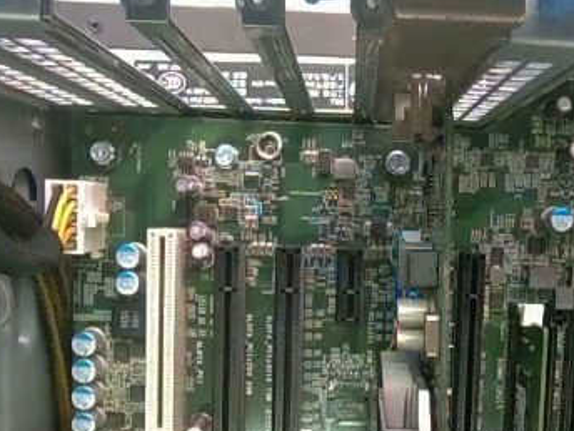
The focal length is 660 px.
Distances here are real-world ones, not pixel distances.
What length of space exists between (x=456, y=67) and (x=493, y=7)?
0.027m

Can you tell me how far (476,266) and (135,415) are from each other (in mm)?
128

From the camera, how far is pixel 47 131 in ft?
0.758

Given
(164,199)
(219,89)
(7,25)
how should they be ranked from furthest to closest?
(164,199) → (219,89) → (7,25)

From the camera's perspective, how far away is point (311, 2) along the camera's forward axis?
0.381 feet

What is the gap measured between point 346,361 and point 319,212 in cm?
5.2

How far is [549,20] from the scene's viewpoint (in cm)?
11.4

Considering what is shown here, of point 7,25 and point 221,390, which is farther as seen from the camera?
point 221,390

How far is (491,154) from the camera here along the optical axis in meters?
0.221

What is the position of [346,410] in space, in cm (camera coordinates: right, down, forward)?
(2.1, 6.8, 22.5)

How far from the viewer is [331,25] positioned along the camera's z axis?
0.413 feet

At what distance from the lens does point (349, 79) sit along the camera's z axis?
0.169 metres

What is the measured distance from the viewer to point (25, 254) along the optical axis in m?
0.179

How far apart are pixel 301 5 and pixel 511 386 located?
0.519 feet

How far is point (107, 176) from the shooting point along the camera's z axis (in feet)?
0.768

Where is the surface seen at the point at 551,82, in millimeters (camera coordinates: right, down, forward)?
(61, -31, 147)

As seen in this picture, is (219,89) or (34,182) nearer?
(219,89)

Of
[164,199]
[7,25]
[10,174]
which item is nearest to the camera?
[7,25]

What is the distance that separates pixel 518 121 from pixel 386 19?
4.71 inches

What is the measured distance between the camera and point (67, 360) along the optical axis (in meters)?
0.232

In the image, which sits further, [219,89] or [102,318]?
[102,318]

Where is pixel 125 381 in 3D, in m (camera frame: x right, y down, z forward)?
(-0.055, 0.057, 0.231)
